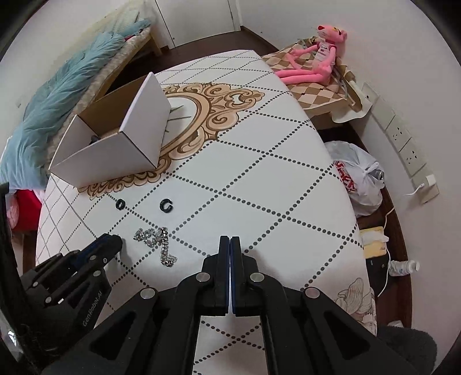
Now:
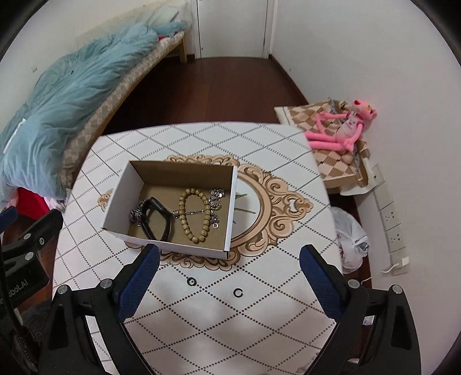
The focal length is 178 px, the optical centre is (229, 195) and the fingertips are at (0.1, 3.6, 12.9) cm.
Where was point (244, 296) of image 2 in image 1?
[174, 210]
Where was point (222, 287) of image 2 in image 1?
[149, 203]
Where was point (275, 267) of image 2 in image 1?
[214, 162]
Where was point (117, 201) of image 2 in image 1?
[66, 147]
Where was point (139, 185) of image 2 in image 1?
[89, 135]
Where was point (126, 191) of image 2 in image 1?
[75, 138]
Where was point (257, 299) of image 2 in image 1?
[193, 212]
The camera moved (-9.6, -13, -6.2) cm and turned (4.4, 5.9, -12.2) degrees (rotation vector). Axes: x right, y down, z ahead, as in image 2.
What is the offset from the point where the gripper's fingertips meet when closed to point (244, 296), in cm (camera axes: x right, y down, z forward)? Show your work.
Same point in image 1: (174, 210)
Lens distortion: large, but it has little effect on this depth
With the camera's turn undone = (174, 210) rotated by (-4.4, -5.9, 12.2) degrees = (149, 210)
Shift in x = 149 - 244 = -95 px
Pixels from centre = 149 - 229 = -80 px
Depth = (focal length × move right - pixels from centre × move ahead) / shift = (178 × (-9.6) - (-80) × (-6.2)) / (-95) = (-1708.8 - 496) / (-95) = -2204.8 / (-95) = 23.2 cm
Right of the camera ≈ 2.3 cm
Down from the camera ≈ 14.8 cm
From the fingertips = (right, down, depth) - fingertips = (2.3, 14.8, 23.2) - (0.1, 3.6, 12.9) = (2.2, 11.2, 10.3) cm
Between the fingers? no
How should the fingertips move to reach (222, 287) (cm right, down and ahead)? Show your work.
Same point in image 1: (149, 203)
Lens distortion: large, but it has little effect on this depth
With the camera's turn undone = (149, 203) rotated by (-4.4, -5.9, 12.2) degrees = (124, 197)
Shift in x = 124 - 222 = -98 px
Pixels from centre = 124 - 229 = -105 px
Depth = (focal length × move right - pixels from centre × move ahead) / shift = (178 × (-9.6) - (-105) × (-6.2)) / (-98) = (-1708.8 - 651) / (-98) = -2359.8 / (-98) = 24.1 cm
Right of the camera ≈ -0.9 cm
Down from the camera ≈ 13.7 cm
From the fingertips = (right, down, depth) - fingertips = (-0.9, 13.7, 24.1) - (0.1, 3.6, 12.9) = (-1.0, 10.1, 11.2) cm
Between the fingers? no
